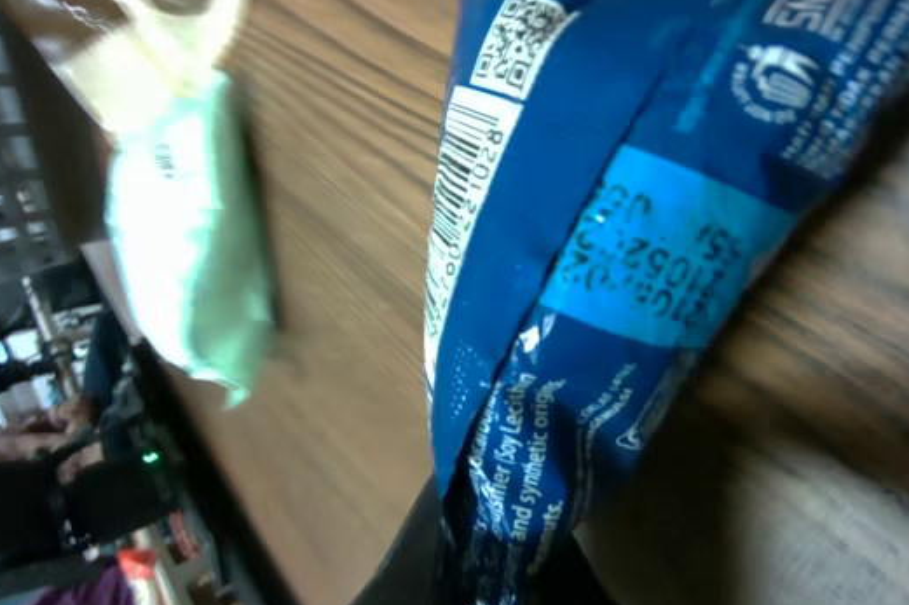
Operator: With the pale green packet as the goal, is the required motion of the white label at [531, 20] to the left or to the right in the image?
Robot: Left
Operator: Is the pale green packet wider than what fits between fingers that open to 3 centimetres?
Robot: Yes
Operator: If the gripper picked up the white label, would it bring it closer to the camera or farther from the camera to place it at the pale green packet?
Robot: Farther
